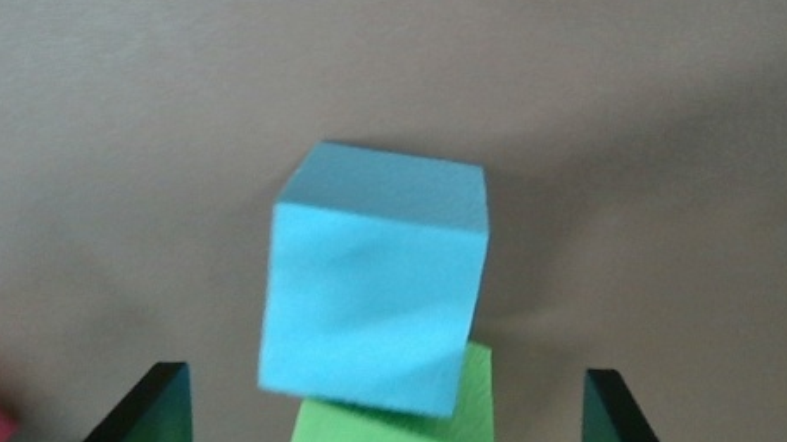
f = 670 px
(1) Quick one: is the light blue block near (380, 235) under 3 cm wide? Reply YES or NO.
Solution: NO.
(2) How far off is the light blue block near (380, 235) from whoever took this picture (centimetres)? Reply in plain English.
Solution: The light blue block near (380, 235) appears at a camera distance of 18.2 cm.
